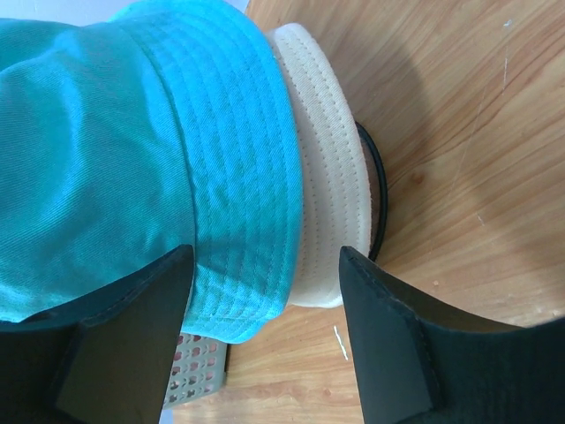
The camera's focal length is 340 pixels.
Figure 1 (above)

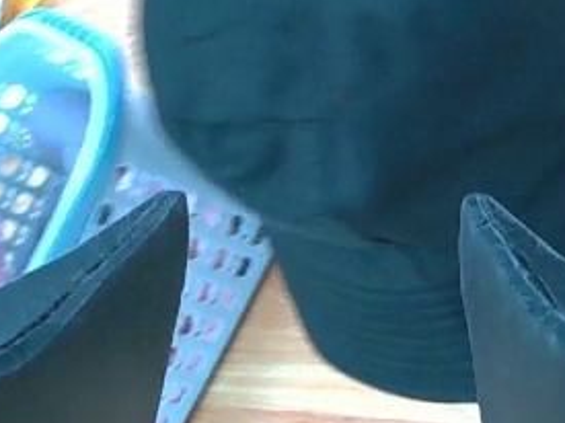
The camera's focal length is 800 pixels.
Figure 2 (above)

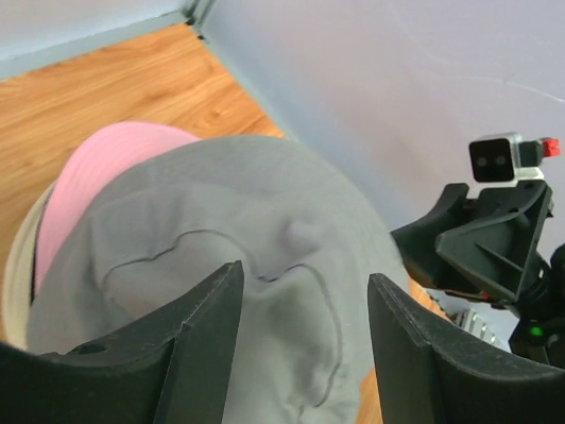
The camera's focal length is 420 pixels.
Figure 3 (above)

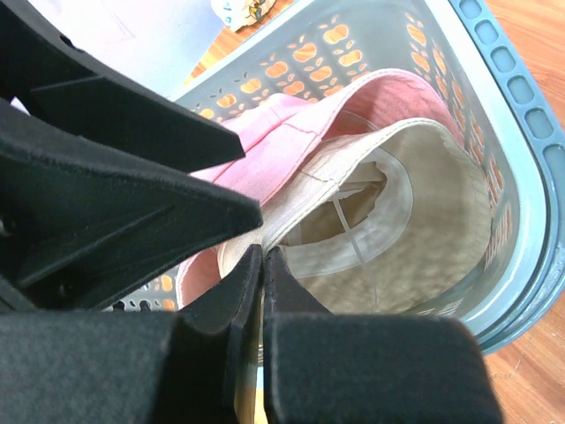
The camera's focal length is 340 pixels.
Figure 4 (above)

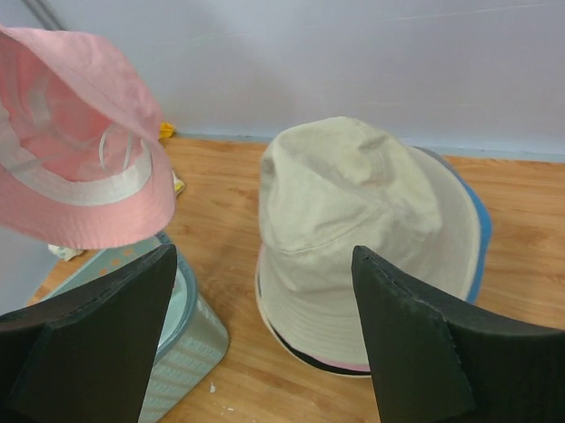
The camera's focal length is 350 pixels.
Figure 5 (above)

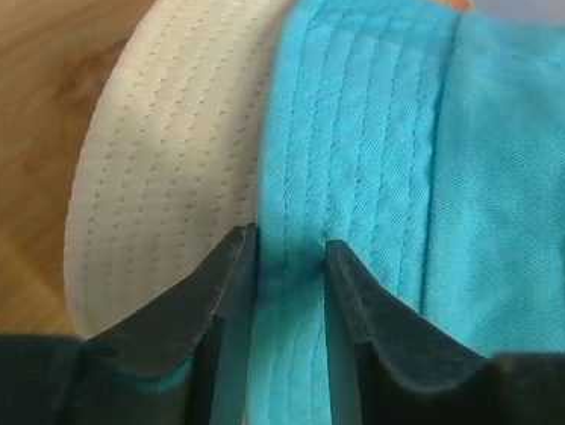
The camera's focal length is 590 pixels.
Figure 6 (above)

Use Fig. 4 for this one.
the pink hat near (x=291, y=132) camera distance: 16.7 cm
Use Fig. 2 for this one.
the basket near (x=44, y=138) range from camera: 57.3 cm
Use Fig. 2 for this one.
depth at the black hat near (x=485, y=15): 19.5 cm
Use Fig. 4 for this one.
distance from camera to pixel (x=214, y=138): 15.7 cm
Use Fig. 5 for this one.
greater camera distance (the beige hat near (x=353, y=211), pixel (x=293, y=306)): Pixel (x=293, y=306)
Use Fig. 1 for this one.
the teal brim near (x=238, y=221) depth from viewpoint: 14.7 cm
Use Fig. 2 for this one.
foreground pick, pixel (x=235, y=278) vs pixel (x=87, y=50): Pixel (x=87, y=50)
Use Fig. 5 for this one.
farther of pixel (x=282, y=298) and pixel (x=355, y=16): Pixel (x=355, y=16)
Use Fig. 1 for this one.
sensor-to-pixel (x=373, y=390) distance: 9.6 cm
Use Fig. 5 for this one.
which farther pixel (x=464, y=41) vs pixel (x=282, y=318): Pixel (x=464, y=41)
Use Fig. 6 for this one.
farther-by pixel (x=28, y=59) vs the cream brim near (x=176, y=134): 13.3 cm
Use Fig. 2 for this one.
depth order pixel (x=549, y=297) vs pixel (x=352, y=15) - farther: Pixel (x=352, y=15)
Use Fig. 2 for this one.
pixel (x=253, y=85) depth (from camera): 23.3 cm
